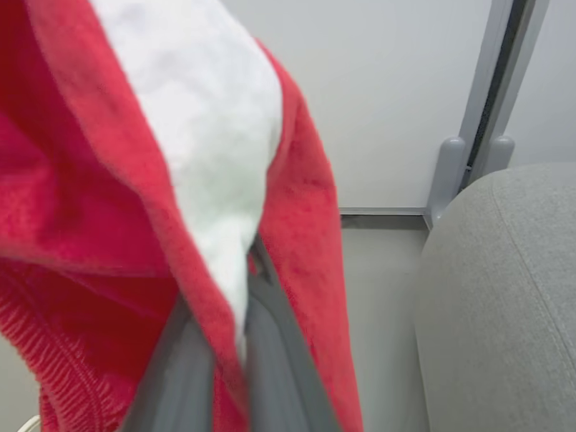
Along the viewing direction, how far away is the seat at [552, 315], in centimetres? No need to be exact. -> 28
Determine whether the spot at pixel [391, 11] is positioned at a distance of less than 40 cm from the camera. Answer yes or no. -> no
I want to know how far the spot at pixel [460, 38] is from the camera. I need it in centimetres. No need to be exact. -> 56
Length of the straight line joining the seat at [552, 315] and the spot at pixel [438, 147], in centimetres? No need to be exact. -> 46
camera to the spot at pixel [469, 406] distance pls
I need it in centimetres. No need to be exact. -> 32
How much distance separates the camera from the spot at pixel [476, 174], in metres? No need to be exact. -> 0.71
